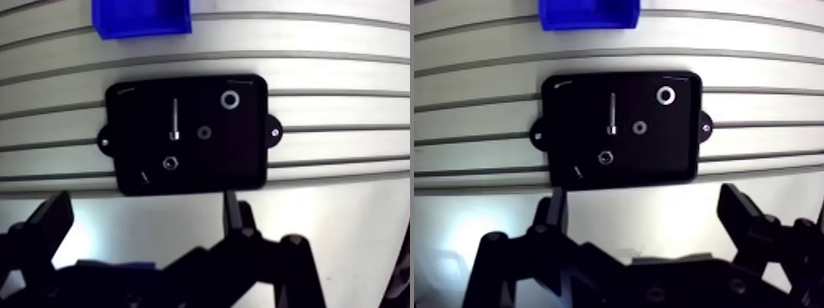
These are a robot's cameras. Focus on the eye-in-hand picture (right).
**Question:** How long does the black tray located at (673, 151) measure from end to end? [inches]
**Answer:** 9.4 inches

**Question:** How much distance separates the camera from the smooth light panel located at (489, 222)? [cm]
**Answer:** 45.0 centimetres

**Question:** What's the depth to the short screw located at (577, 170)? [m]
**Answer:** 0.420 metres

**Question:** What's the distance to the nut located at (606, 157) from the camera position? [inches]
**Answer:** 16.3 inches

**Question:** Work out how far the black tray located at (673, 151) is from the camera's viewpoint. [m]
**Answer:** 0.415 metres

